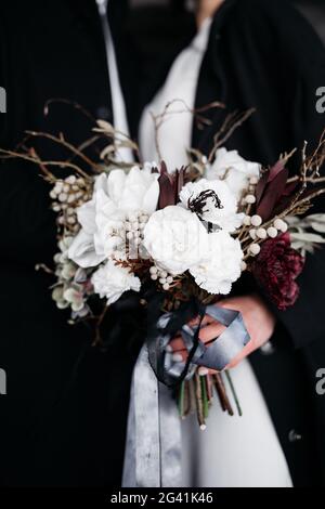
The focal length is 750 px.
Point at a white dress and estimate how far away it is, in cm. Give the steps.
Pixel: (224, 432)
Endpoints: (179, 55), (241, 484)
Size in pixels = sqrt((241 - 179)^2 + (484 - 55)^2) = 433 px
True size ≈ 66.7 cm
Depth = focal length * true size / size in pixels = 750 * 66.7 / 433 = 115.5 cm
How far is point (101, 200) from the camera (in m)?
1.02
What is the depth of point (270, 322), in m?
1.16
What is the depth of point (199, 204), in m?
0.98
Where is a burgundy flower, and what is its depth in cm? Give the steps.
Pixel: (278, 270)
Endpoints: (275, 238), (283, 310)
Size in pixels = sqrt((283 - 275)^2 + (310 - 238)^2) = 72 px
True size ≈ 9.8 cm
Depth = focal length * true size / size in pixels = 750 * 9.8 / 72 = 102.1 cm
